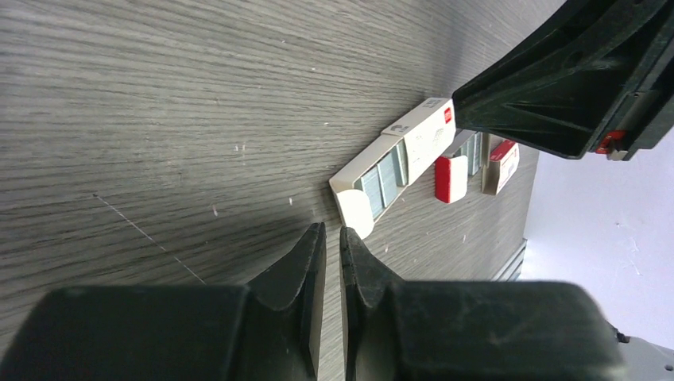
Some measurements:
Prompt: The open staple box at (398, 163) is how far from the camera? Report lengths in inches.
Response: 6.8 in.

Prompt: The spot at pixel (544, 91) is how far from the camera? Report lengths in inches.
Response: 7.3 in.

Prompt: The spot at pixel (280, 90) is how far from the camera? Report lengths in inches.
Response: 4.9 in.

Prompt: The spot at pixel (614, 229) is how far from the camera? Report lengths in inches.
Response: 22.6 in.

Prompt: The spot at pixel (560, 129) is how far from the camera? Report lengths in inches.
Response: 7.8 in.

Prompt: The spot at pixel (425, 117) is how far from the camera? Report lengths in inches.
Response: 7.4 in.

